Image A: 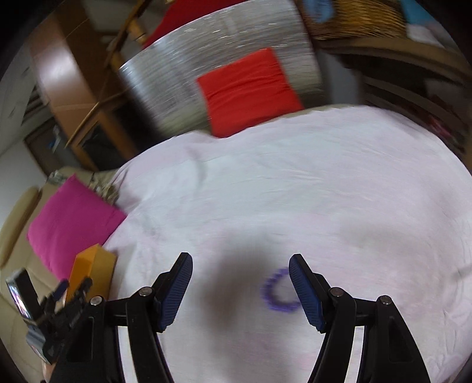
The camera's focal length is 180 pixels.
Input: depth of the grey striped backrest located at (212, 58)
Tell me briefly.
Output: Estimated at 665 mm.
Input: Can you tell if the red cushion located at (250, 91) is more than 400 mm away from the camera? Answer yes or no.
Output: yes
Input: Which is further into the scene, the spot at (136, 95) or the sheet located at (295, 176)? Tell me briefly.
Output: The spot at (136, 95), it's more distant.
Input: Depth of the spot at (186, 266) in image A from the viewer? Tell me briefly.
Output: Somewhere near 103 mm.
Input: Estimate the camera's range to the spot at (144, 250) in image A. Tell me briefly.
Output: 358 mm.
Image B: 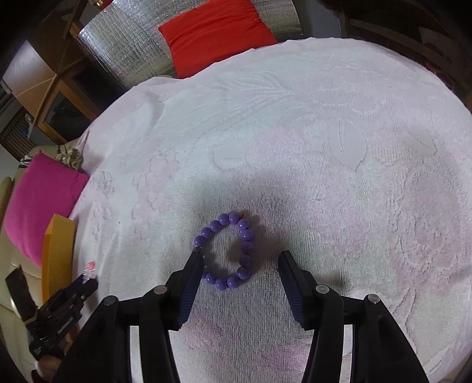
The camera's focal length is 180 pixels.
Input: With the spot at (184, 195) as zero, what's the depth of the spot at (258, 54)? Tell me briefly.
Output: It's 138 mm deeper.
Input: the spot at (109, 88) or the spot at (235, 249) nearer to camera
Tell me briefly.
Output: The spot at (235, 249), it seems.
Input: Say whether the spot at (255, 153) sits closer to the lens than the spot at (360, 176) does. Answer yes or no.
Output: no
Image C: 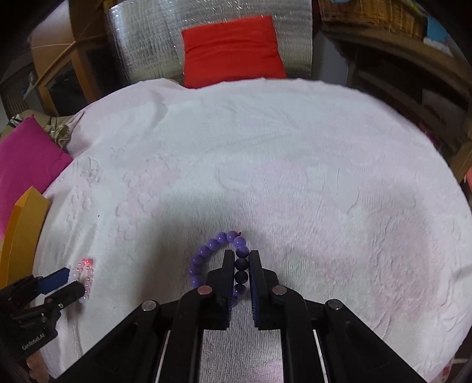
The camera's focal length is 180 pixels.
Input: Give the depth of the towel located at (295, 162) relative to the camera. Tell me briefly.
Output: Its depth is about 191 mm.
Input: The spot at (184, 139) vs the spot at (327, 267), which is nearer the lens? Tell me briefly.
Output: The spot at (327, 267), I think.
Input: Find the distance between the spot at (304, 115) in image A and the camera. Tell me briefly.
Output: The camera is 503 mm from the spot at (304, 115) in image A.
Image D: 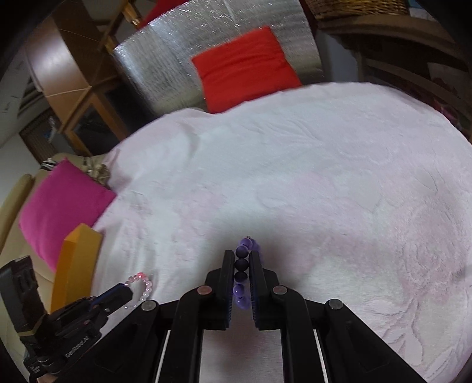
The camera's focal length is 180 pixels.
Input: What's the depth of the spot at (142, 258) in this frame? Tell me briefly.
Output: I'd say 259 mm.
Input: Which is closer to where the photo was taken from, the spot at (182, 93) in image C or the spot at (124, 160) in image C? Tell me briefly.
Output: The nearer one is the spot at (124, 160) in image C.
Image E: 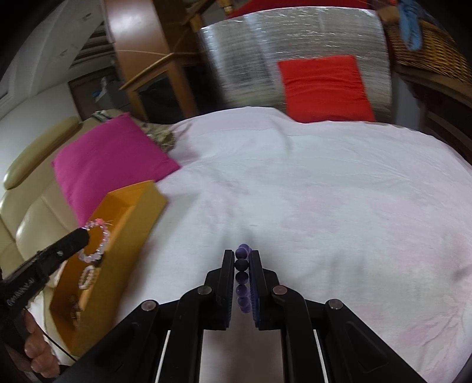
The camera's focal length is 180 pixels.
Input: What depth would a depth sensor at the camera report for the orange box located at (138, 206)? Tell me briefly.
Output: Its depth is about 297 mm.
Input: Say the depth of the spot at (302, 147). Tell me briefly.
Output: It's about 411 mm away.
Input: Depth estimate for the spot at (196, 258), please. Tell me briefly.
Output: The camera is 249 mm from the spot at (196, 258).
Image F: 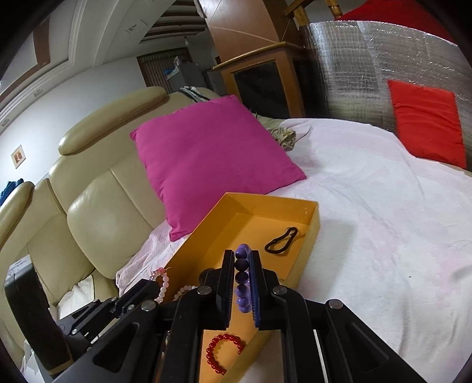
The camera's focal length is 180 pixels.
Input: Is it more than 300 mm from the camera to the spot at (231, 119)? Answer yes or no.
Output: yes
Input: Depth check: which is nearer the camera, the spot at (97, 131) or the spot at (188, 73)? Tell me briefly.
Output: The spot at (97, 131) is in front.
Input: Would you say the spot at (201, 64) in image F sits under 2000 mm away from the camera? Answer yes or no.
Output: no
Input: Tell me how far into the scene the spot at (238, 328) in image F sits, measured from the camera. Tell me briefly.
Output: The depth is 222 mm.
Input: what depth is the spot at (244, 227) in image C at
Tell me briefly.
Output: Its depth is about 156 mm.
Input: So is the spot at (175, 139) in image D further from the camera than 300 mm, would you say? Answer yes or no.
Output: yes
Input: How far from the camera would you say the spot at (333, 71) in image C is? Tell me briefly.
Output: I'd say 673 mm.
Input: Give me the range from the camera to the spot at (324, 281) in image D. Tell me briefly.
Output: Close to 138 mm.
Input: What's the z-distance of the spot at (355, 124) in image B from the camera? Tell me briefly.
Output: Roughly 140 mm.
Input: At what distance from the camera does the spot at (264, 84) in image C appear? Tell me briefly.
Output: The camera is 402 mm from the spot at (264, 84) in image C.
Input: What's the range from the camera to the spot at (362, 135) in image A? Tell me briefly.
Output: The depth is 323 mm.
